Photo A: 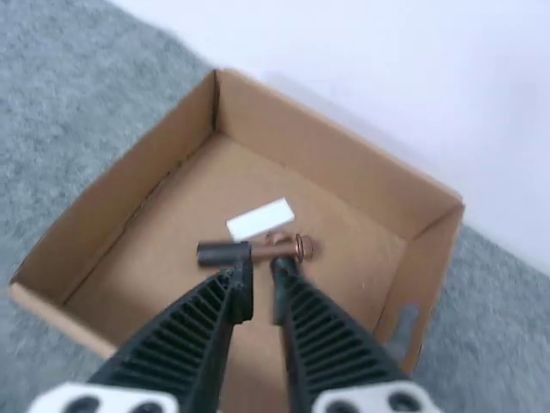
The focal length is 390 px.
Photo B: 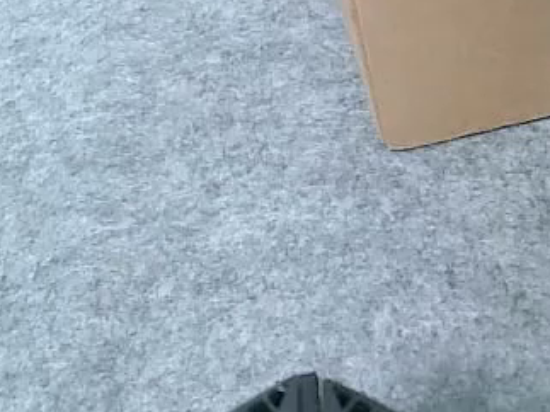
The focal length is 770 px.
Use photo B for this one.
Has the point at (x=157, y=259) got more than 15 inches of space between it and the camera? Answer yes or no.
No.
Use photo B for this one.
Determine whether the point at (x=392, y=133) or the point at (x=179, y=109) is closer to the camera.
point at (x=392, y=133)
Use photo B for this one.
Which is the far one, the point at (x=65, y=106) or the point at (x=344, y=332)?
point at (x=65, y=106)
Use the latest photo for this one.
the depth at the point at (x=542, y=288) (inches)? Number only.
7.9
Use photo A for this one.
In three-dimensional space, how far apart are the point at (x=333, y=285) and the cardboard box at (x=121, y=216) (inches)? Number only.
6.0
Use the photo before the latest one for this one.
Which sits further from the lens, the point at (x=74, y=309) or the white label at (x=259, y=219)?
white label at (x=259, y=219)
